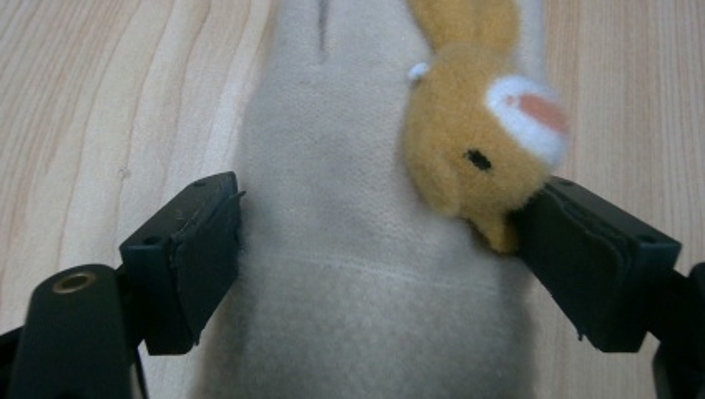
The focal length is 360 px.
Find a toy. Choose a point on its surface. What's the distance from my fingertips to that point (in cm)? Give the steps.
Where the fingertips would meet: pixel (368, 183), depth: about 10.8 cm
Toy: pixel (486, 132), depth: about 8.3 cm
Forward = object depth - fingertip depth = 8.3 - 10.8 = -2.5 cm
Right of the fingertips: about 2.6 cm
Down from the fingertips: about -1.1 cm
Distance = sqrt(forward^2 + right^2 + down^2) = sqrt((-2.5)^2 + 2.6^2 + (-1.1)^2) = 3.8 cm
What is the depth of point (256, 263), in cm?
9.3
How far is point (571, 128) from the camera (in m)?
0.130
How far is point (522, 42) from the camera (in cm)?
11.5
